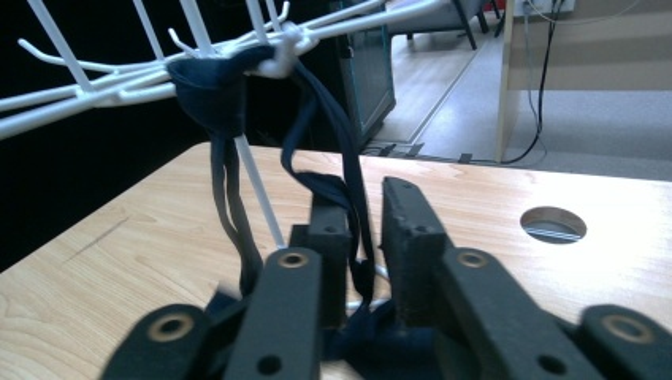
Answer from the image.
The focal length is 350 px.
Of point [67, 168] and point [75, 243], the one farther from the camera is point [67, 168].
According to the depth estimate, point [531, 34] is one hundred sixteen centimetres from the camera.
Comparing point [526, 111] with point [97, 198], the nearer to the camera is point [97, 198].
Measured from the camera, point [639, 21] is one hundred three centimetres away.
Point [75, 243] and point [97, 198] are seventy-three centimetres apart.
